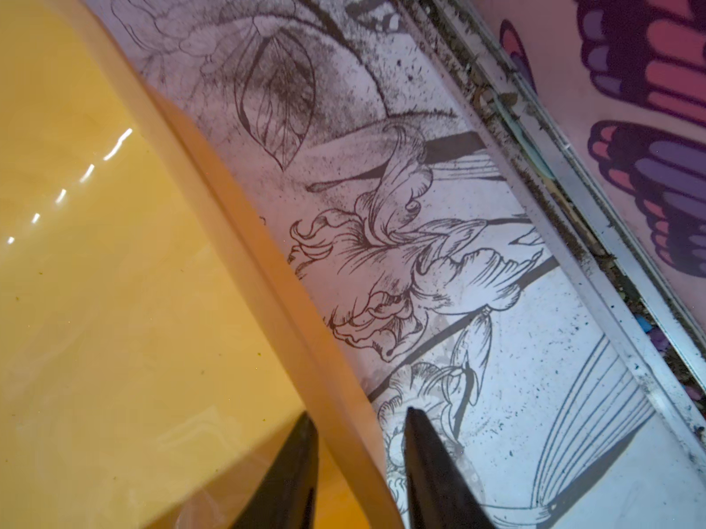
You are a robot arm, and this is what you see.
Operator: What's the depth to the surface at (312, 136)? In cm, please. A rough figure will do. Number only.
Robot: 15
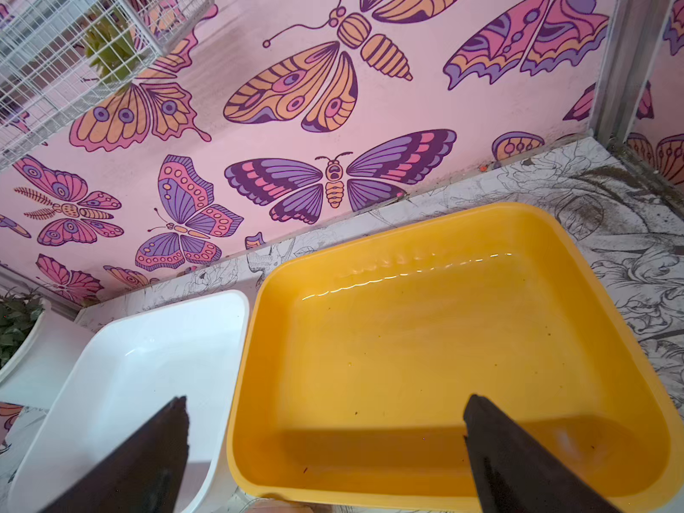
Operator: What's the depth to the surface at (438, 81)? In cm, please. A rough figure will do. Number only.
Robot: 40
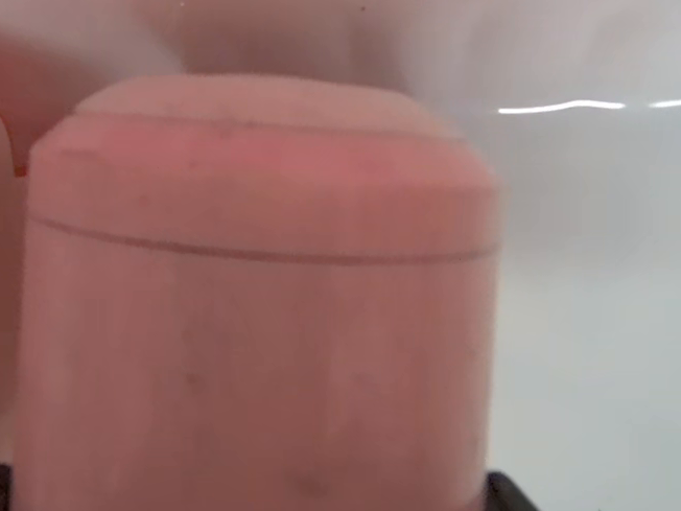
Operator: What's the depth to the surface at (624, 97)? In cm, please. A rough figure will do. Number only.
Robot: 13
